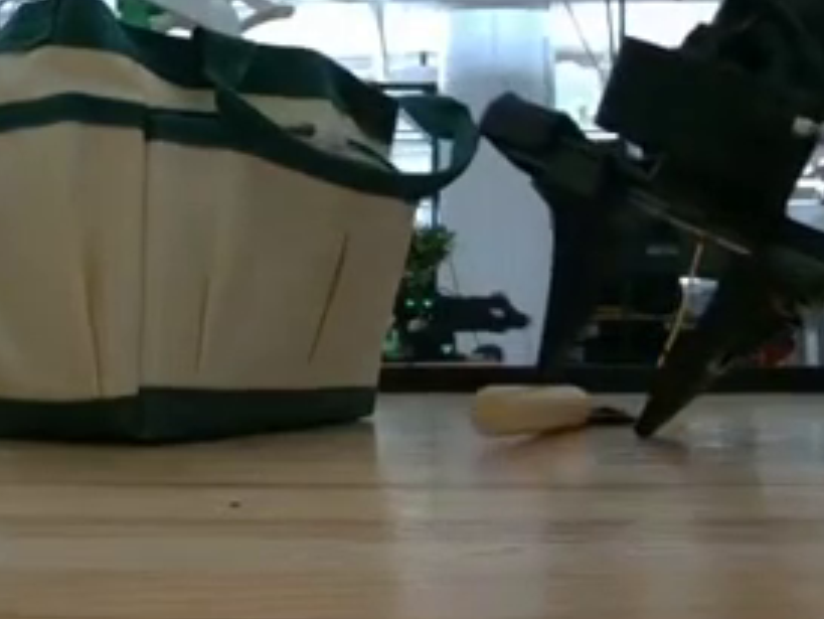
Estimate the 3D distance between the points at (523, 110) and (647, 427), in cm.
12.9
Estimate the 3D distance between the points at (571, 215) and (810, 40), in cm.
10.4
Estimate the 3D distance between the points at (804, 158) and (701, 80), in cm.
4.1
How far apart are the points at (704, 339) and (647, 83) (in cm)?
9.7
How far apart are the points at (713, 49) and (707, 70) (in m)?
0.065
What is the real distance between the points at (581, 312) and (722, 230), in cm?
6.4
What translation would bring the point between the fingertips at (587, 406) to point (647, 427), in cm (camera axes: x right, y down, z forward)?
1.9, 0.5, -1.7
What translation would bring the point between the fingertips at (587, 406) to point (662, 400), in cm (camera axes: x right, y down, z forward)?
2.3, -0.5, -2.0
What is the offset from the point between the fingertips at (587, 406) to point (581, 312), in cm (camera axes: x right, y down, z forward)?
0.1, -3.4, 2.0
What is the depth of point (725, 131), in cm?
30.1
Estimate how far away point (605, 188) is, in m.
0.384
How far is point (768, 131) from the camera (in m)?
0.296
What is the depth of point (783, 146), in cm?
29.6
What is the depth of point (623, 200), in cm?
38.7
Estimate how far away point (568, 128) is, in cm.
39.1
